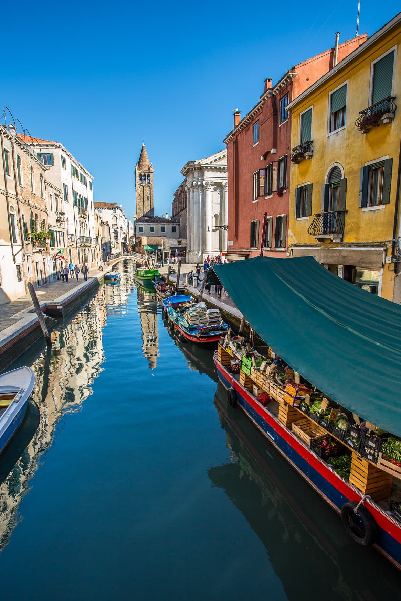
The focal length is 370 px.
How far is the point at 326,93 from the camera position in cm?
1452

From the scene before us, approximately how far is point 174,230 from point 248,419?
67175 millimetres

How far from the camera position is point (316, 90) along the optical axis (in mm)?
15199

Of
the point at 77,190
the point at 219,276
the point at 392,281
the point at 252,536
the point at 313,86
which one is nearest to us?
the point at 252,536

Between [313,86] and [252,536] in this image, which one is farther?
[313,86]

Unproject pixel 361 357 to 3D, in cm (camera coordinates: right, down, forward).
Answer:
(268, 96, 617)

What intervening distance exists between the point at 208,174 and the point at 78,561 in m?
46.7

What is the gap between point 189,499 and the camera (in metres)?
6.86

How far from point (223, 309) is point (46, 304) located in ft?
34.4

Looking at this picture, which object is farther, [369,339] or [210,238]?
[210,238]

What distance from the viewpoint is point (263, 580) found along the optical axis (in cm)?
520

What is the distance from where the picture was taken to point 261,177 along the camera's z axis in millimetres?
21426

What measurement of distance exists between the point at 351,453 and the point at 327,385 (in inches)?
61.6

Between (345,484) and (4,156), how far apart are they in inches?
979

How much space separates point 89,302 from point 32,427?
68.4ft

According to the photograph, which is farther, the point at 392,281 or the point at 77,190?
the point at 77,190

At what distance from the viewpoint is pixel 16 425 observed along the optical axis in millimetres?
9069

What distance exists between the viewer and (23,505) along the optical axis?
676cm

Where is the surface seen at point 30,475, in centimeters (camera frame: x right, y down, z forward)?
(-366, 376, 773)

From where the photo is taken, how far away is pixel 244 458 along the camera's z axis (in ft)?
27.6

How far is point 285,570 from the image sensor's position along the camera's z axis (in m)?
5.40

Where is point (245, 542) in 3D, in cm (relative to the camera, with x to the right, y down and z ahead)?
(73, 396, 590)

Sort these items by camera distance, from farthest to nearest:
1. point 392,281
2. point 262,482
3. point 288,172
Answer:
point 288,172
point 392,281
point 262,482
